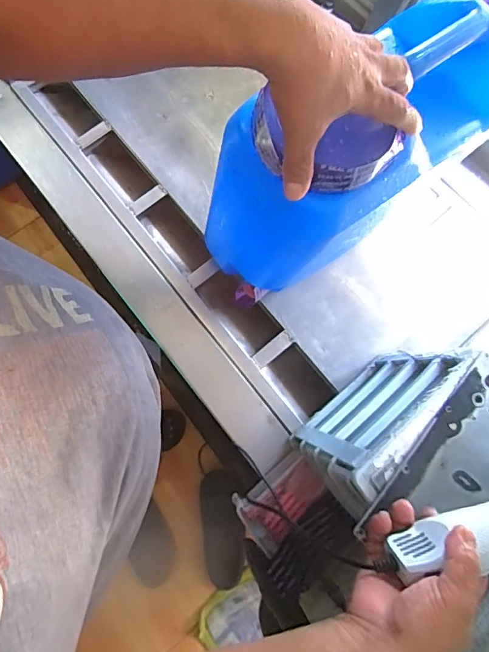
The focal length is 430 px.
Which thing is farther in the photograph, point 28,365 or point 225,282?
point 225,282

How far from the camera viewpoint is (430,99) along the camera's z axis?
0.469m

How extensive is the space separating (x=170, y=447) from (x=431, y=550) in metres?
1.035

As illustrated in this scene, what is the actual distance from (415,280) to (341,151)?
54.5 cm

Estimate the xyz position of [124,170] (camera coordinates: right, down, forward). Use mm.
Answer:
(-251, -328, 830)

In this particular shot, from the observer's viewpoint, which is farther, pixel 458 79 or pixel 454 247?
pixel 454 247

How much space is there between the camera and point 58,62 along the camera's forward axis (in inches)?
9.75

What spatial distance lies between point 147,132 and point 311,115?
0.604m

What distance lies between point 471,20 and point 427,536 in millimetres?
470

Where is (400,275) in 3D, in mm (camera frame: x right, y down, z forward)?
(280, -108, 848)

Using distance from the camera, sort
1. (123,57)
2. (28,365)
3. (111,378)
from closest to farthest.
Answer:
(123,57) < (28,365) < (111,378)

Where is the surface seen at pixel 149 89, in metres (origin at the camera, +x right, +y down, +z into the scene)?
(-0.202, -0.506, 0.825)

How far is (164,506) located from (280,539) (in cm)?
74.4

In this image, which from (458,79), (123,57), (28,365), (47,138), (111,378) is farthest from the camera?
(47,138)

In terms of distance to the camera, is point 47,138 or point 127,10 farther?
point 47,138

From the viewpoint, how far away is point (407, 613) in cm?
38.5

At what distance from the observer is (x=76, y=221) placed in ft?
2.471

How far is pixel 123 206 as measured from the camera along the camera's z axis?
76.5 centimetres

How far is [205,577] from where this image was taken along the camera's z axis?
4.206 feet

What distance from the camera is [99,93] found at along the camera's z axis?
789mm

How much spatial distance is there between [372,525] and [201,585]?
98.0 centimetres

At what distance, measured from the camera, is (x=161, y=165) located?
789 millimetres

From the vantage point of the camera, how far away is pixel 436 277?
86.4cm
